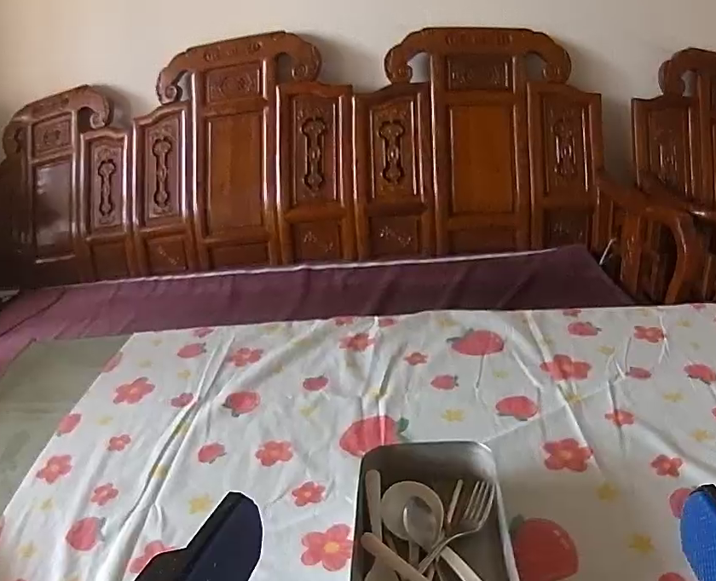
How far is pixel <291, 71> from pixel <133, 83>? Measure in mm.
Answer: About 543 mm
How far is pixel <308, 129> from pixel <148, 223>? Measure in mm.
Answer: About 570 mm
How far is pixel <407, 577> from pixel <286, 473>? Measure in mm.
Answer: About 203 mm
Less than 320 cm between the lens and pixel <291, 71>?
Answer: Yes
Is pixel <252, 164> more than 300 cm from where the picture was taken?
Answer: No
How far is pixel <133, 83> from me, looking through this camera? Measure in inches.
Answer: About 59.1 in
